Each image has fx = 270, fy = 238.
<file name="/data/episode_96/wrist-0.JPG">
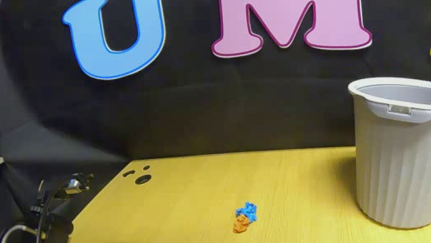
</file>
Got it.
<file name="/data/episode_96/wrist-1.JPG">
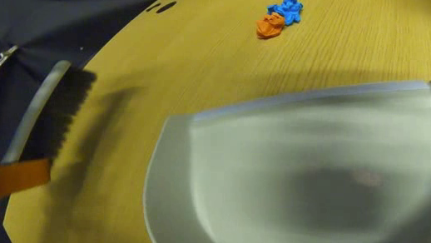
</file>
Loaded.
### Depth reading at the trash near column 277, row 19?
Approximately 26.8 centimeters

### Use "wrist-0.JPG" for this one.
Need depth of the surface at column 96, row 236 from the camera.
Approximately 53.9 centimeters

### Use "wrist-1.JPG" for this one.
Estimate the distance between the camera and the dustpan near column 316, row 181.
Approximately 14.2 centimeters

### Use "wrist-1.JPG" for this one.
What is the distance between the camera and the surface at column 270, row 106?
Approximately 18.6 centimeters

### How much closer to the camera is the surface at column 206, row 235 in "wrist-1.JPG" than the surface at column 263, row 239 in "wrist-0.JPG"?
25.4 centimeters

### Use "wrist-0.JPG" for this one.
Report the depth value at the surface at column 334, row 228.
Approximately 39.0 centimeters

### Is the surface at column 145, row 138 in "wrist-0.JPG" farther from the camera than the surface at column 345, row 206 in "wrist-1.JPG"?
Yes

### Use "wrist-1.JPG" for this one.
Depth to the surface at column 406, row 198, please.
Approximately 10.8 centimeters

